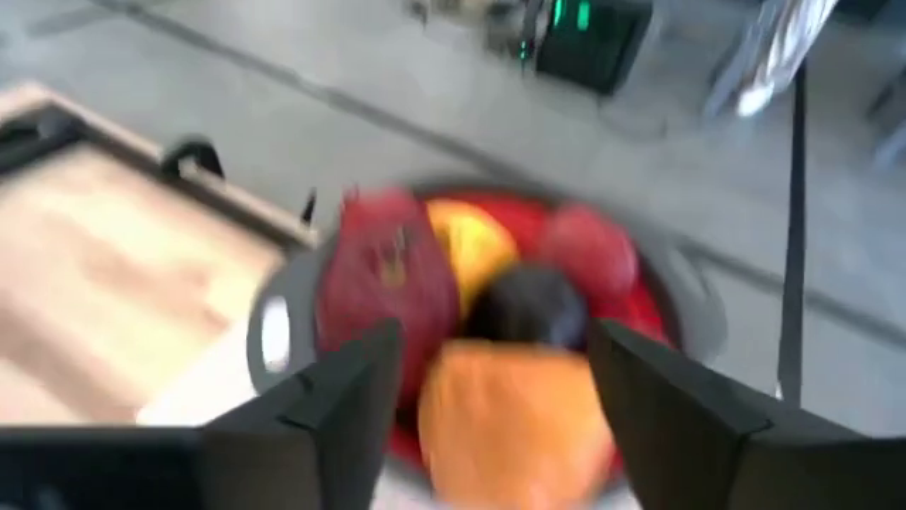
the red fruit at pixel x=586, y=247 left/right of gripper: right
forward reach from the fingertips to the red fruit at pixel x=586, y=247: 132 mm
